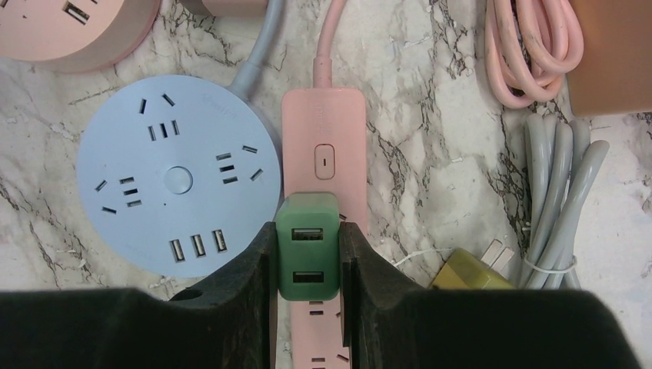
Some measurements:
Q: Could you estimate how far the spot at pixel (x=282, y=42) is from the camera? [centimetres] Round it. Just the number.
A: 19
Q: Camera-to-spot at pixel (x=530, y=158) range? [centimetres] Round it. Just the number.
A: 19
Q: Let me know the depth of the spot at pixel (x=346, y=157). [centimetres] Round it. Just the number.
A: 17
